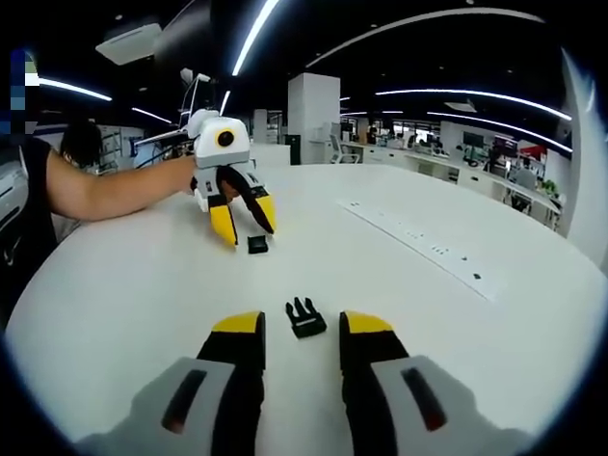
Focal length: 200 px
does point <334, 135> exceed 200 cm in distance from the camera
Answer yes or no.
yes
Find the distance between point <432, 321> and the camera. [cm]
11.6 cm
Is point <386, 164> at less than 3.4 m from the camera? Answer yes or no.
yes
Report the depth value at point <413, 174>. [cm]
68.2 cm
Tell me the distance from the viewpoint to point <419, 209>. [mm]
329 mm
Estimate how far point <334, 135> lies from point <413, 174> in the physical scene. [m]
2.946 m
